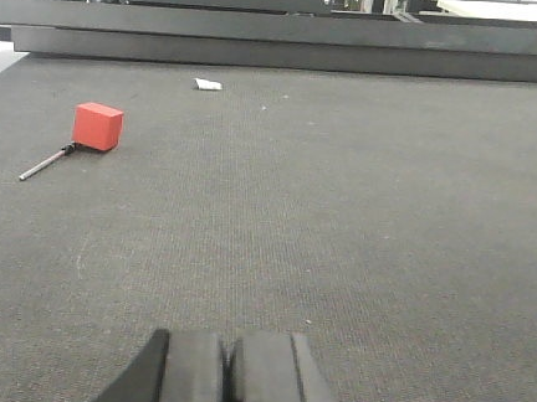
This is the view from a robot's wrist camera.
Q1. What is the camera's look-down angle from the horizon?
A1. 23 degrees.

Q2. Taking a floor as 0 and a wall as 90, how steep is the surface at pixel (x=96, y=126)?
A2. 81 degrees.

